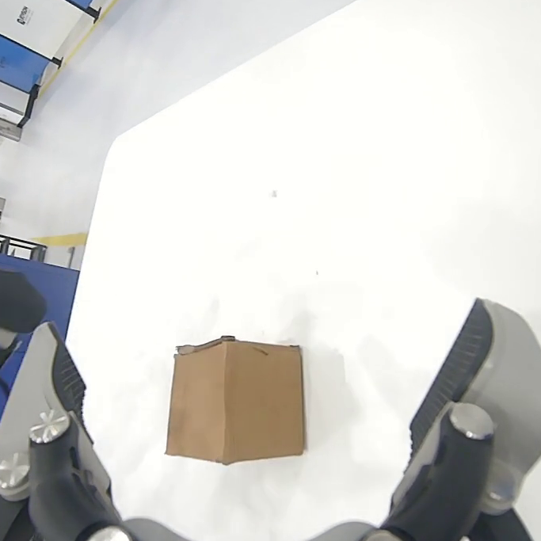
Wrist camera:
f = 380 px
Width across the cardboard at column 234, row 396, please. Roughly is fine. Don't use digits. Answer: one hundred six millimetres
